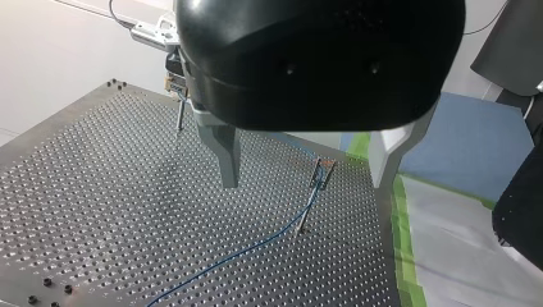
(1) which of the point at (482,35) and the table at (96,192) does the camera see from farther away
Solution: point at (482,35)
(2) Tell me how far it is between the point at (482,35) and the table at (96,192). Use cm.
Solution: 145.1
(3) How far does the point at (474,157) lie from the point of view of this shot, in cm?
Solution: 124.1
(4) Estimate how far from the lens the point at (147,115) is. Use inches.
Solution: 38.7
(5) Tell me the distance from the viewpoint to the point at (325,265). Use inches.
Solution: 27.8
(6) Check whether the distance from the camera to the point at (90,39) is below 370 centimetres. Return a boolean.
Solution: true
